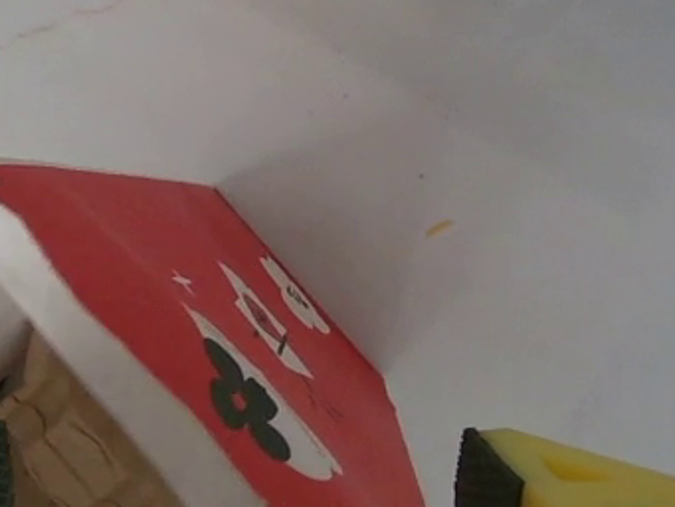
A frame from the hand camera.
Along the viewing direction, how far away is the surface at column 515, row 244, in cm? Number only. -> 33.9
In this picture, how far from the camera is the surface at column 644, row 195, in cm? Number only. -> 33.9
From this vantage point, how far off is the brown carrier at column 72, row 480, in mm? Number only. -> 291
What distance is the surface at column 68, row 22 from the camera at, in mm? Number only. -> 329
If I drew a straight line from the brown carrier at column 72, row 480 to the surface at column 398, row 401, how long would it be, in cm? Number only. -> 13.6
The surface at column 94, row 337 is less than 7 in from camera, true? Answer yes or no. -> yes
